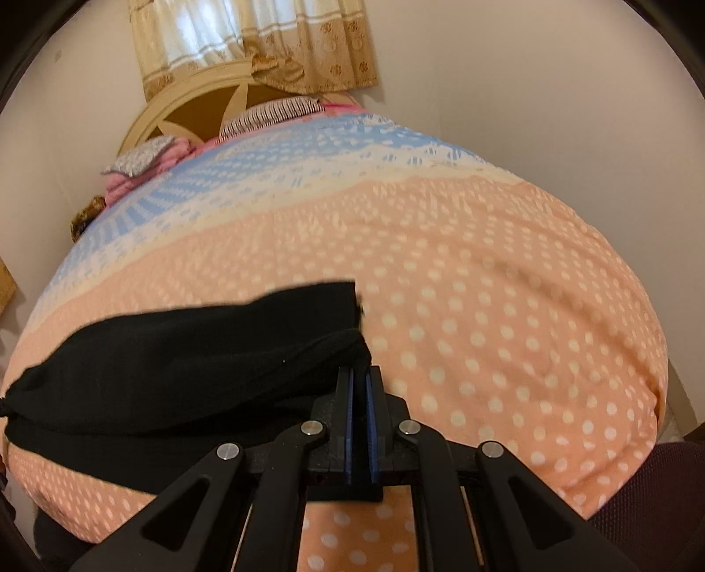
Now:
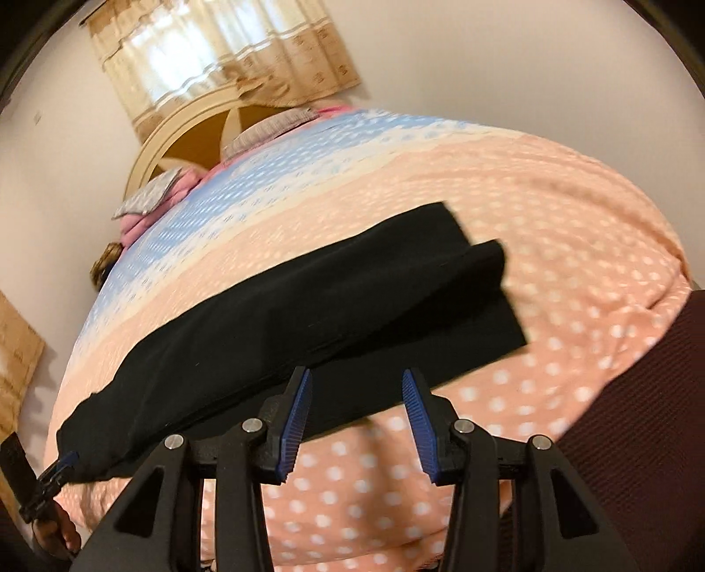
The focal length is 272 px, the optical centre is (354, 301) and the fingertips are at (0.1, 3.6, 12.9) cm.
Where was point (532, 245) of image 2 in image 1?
[449, 369]
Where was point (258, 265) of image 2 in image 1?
[165, 296]
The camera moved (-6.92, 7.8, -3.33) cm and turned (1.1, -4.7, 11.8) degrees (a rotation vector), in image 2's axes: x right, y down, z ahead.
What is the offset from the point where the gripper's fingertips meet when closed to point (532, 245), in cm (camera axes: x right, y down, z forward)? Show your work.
In image 1: (449, 369)
Lens distortion: too large to triangulate
Depth by eye ≈ 18.5 cm
Right of the camera ≈ 14.8 cm
Down from the camera ≈ -4.7 cm
Offset = (right, down, depth) - fingertips = (14.8, -4.7, 18.5) - (0.1, 3.6, 12.9) = (14.7, -8.3, 5.6) cm
Is that point where the fingertips would close? no
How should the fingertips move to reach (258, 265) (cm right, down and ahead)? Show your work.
In image 1: (165, 296)
Lens distortion: too large to triangulate
Depth by eye ≈ 31.6 cm
Right of the camera ≈ -11.8 cm
Down from the camera ≈ -4.5 cm
Offset = (right, down, depth) - fingertips = (-11.8, -4.5, 31.6) - (0.1, 3.6, 12.9) = (-11.9, -8.1, 18.7) cm
Is that point where the fingertips would close? no
